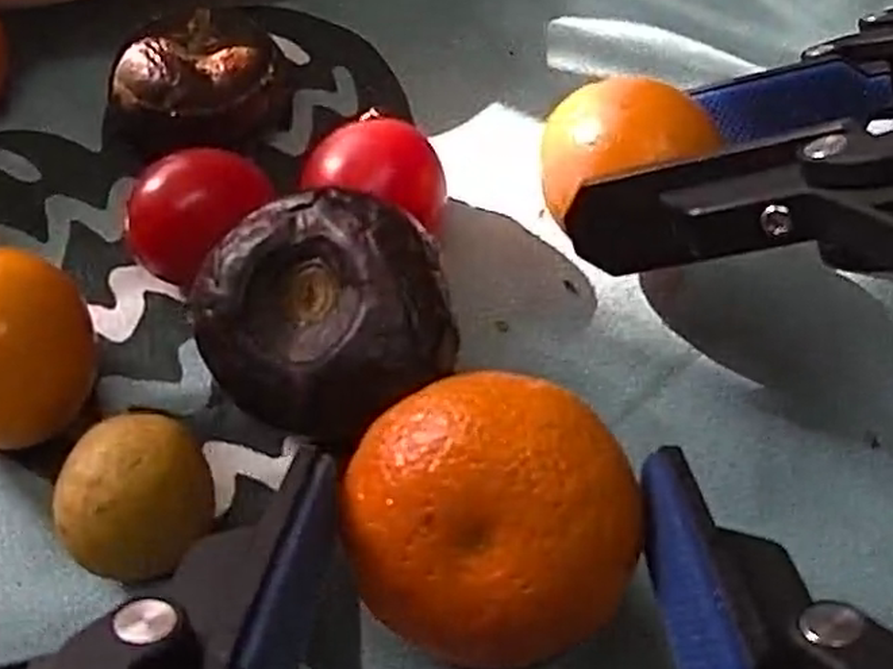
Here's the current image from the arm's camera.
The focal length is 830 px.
Suppose someone mistakenly exchanged the positions of the orange at (x=488, y=496) and the fruit at (x=0, y=331). Would the orange at (x=488, y=496) end up on the right or left of the fruit at (x=0, y=331) from this camera's view?
a. left
b. right
-> a. left
Counting the orange at (x=488, y=496) and the fruit at (x=0, y=331), how many lie further right in the image than the fruit at (x=0, y=331): none or one?
a. one
b. none
-> a. one
